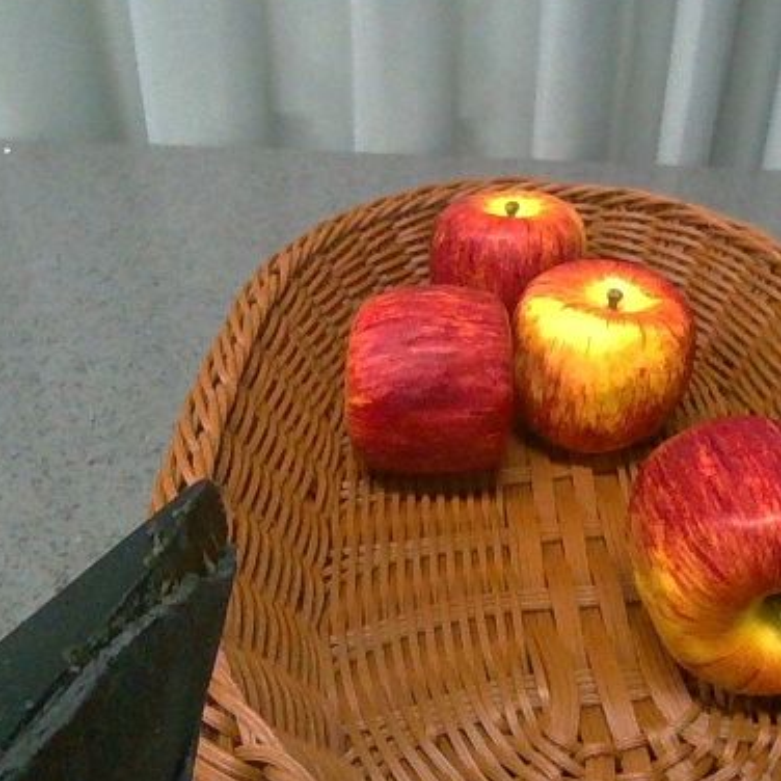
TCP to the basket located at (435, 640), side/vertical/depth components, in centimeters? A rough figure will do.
You'd move 2 cm to the left, 14 cm down and 9 cm forward.
